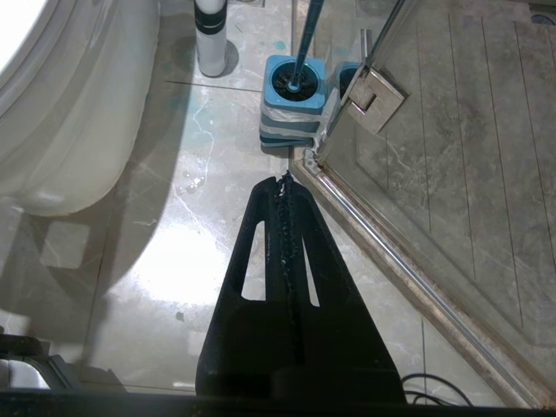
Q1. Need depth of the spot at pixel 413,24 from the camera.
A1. 419 millimeters

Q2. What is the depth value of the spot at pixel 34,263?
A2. 628 millimeters

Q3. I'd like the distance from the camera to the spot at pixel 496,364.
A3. 621 millimeters

